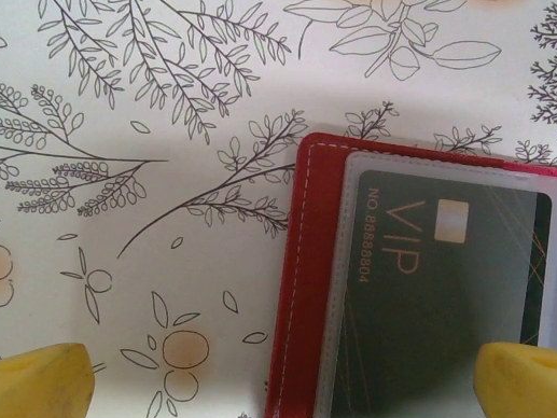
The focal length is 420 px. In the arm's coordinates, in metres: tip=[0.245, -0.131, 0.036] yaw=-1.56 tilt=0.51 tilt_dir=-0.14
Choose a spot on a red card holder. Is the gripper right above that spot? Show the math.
Red card holder: pixel (305, 302)
Where the gripper would land: (292, 336)
Offset right in the image ≈ 0.003 m
Offset up in the image ≈ 0.009 m
Image right, in the arm's axes = (cos(yaw), sin(yaw)) = (cos(-1.56), sin(-1.56)) = (0.011, -1.000)
Image up, in the arm's axes = (-sin(yaw), cos(yaw)) = (1.000, 0.011)
Move = offset right × image right + offset up × image up = 0.003 × (0.011, -1.000) + 0.009 × (1.000, 0.011) = (0.009, -0.003) m
New position = tip + move = (0.245, -0.131) + (0.009, -0.003) = (0.254, -0.134) m
Distance to move = √(0.009² + (-0.003)²) = 0.009 m
Lined up (within 0.02 m)? 0.009 < 0.02, so yes
